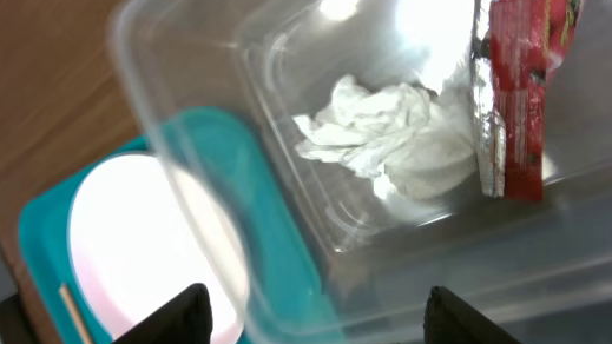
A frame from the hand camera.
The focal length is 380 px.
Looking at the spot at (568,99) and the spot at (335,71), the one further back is the spot at (335,71).
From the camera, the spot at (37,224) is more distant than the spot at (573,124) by 191 millimeters.
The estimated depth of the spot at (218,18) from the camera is 221 millimeters.
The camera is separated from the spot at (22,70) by 368 millimeters.
